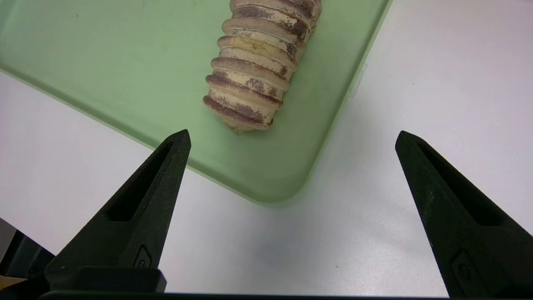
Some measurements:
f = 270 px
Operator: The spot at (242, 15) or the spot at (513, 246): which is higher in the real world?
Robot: the spot at (513, 246)
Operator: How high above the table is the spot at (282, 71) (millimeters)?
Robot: about 33 mm
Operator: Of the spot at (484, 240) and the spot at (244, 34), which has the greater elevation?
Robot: the spot at (484, 240)
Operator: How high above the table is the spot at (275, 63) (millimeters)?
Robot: about 38 mm
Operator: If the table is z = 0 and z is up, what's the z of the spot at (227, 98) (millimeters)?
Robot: about 39 mm
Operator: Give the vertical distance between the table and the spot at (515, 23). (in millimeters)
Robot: about 0 mm
